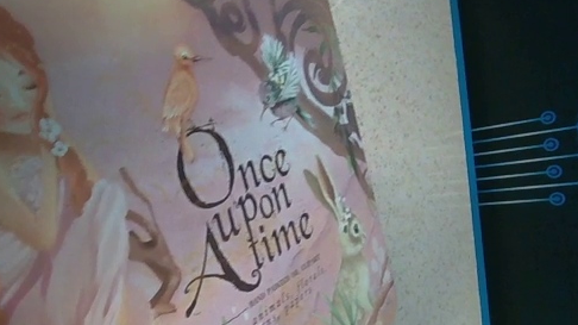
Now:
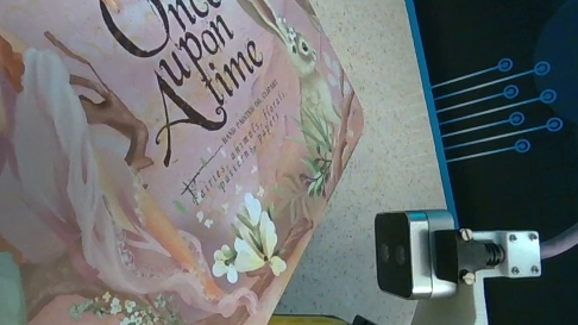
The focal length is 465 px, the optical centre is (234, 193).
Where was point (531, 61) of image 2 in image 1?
[574, 117]
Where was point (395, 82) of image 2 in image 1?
[437, 128]
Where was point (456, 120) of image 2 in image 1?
[493, 166]
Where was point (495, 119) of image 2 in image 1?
[532, 169]
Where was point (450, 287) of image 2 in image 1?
out of view
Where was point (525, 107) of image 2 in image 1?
[563, 161]
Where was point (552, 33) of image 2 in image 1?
out of view
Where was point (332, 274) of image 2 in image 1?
hidden
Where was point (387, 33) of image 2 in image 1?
[434, 80]
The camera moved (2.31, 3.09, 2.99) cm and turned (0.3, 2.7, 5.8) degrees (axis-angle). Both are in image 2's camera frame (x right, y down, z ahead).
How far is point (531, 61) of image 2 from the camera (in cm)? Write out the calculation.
Same point in image 1: (574, 117)
Lens distortion: small
Corrected for the turn = (574, 117) rotated by (-0.3, -2.7, -5.8) degrees = (532, 90)
Disparity in y = 90 − 61 = 29 px
Pixels from centre = 90 − 193 = -103 px
Depth = (focal length × move down − pixels from centre × move ahead) ÷ disparity = (465 × 3.09 − (-103) × 2.99) ÷ 29 = (1436.85 − (-307.97)) ÷ 29 = 1744.82 ÷ 29 = 60.2 cm
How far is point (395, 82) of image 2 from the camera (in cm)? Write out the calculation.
Same point in image 1: (437, 128)
Lens distortion: small
Corrected for the turn = (437, 128) rotated by (-0.3, -2.7, -5.8) degrees = (404, 113)
Disparity in y = 113 − 82 = 31 px
Pixels from centre = 113 − 193 = -80 px
Depth = (focal length × move down − pixels from centre × move ahead) ÷ disparity = (465 × 3.09 − (-80) × 2.99) ÷ 31 = (1436.85 − (-239.2)) ÷ 31 = 1676.05 ÷ 31 = 54.1 cm
